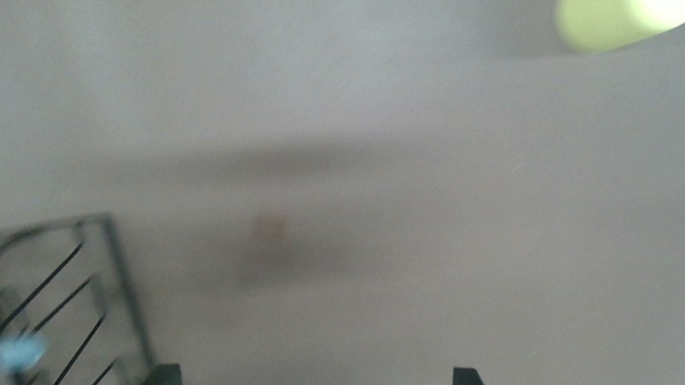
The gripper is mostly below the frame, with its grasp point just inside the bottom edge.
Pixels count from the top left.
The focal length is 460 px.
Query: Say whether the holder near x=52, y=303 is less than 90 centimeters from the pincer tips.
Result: yes
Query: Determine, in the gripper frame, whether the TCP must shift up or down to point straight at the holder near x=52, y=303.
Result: down
